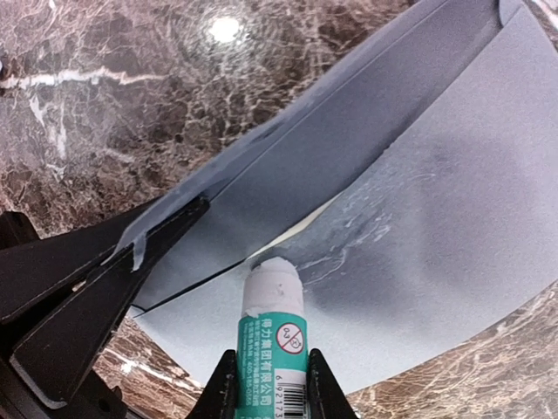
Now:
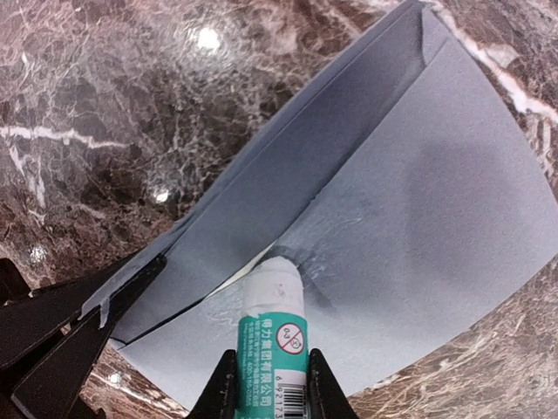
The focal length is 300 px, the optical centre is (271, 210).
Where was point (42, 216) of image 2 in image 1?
[61, 169]
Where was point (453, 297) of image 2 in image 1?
[516, 247]
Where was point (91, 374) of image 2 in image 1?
[108, 349]
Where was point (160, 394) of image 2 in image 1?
[184, 372]
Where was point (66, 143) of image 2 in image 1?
[95, 83]
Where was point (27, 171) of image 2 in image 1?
[48, 121]
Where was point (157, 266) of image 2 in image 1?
[200, 206]
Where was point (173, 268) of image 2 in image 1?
[212, 214]
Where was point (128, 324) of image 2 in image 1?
[150, 287]
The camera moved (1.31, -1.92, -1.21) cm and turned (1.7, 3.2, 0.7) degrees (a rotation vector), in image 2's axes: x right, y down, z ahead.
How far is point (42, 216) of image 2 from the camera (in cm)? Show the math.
Match in image 1: (61, 169)
Lens distortion: too large to triangulate
Estimated depth ≈ 13.2 cm
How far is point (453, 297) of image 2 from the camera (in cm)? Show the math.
Match in image 1: (516, 247)
Lens distortion: too large to triangulate
Estimated depth ≈ 10.0 cm
